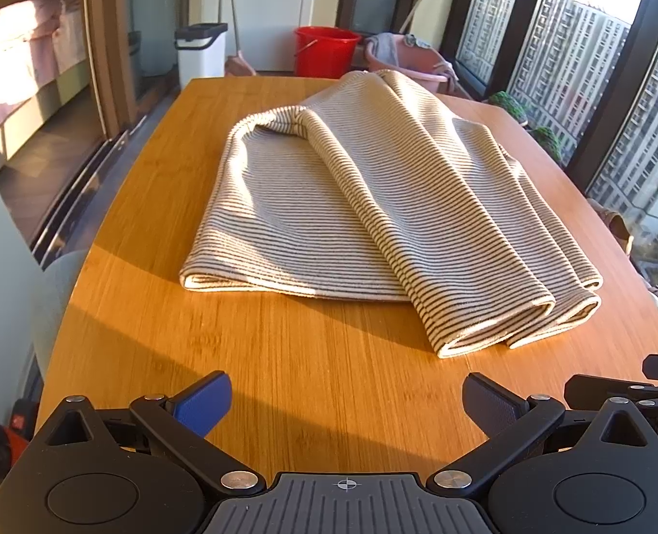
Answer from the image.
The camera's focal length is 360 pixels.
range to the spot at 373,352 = 27 cm
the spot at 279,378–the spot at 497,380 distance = 18 cm
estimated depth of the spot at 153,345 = 25 cm
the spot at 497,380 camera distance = 26 cm
